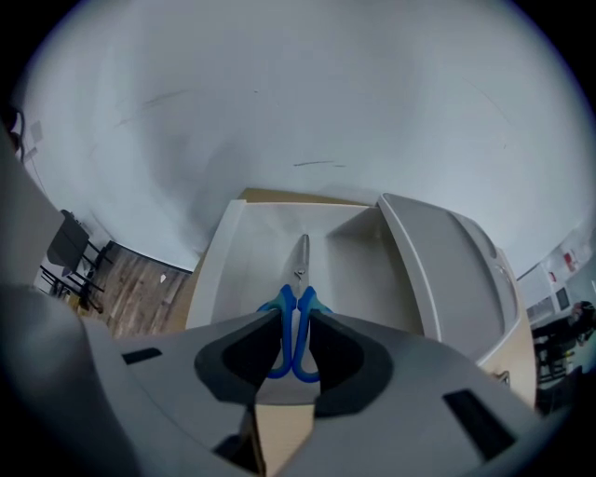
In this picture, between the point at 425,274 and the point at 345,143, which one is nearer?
the point at 425,274

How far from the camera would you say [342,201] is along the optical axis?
26.5 centimetres

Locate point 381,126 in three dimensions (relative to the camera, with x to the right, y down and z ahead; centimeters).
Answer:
(12.5, -17.2, 15.7)

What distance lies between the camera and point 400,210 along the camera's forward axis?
13.4 cm

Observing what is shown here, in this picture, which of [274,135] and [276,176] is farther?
[276,176]

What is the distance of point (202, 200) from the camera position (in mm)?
325

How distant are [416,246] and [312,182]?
0.673 ft

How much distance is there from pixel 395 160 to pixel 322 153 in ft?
0.41

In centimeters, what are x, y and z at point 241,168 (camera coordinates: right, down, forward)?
(-11.0, -14.4, 24.7)

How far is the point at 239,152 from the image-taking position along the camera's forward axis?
222 mm

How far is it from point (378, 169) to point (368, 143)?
4.9cm

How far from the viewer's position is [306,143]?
199 mm

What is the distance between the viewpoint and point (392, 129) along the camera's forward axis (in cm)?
15.5

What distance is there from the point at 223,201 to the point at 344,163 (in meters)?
0.29

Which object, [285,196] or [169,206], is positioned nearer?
[285,196]

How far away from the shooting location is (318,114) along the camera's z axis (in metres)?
0.16

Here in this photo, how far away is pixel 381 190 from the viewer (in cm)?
23.9

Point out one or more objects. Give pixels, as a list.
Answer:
- scissors [298,279]
- grey lid [446,270]
- open white box [218,270]
